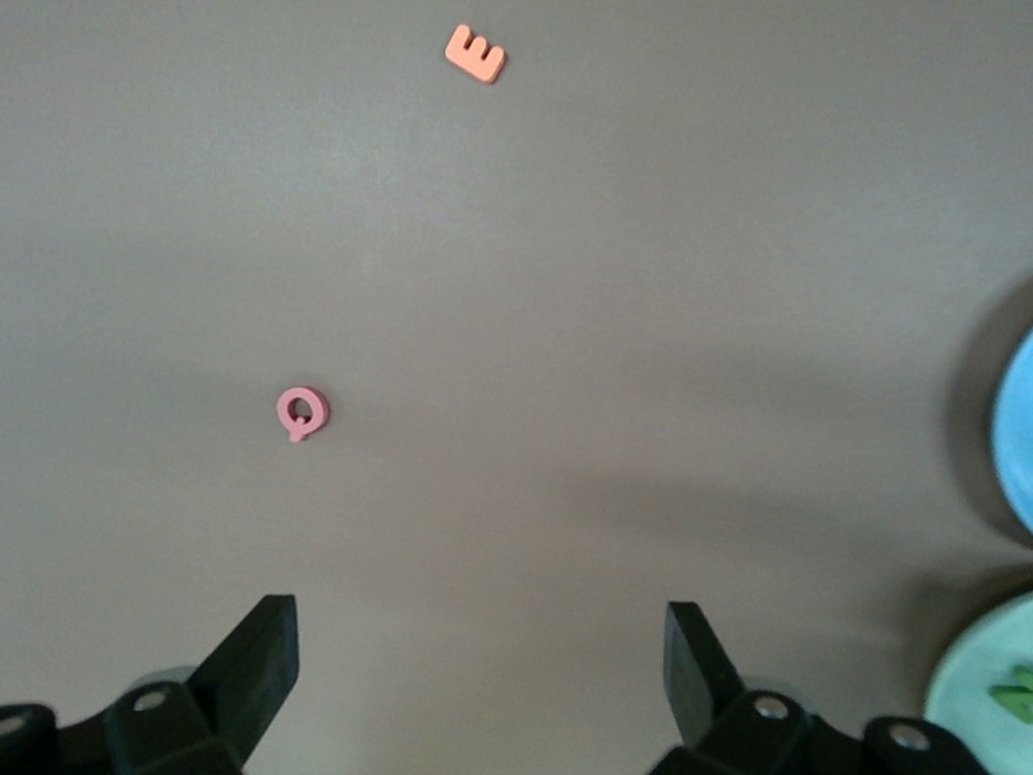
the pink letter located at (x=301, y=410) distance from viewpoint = 43 cm
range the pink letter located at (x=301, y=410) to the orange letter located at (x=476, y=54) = 25 cm
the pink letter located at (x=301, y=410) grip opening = 4 cm
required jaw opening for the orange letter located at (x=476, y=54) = 2 cm
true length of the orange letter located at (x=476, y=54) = 3 cm
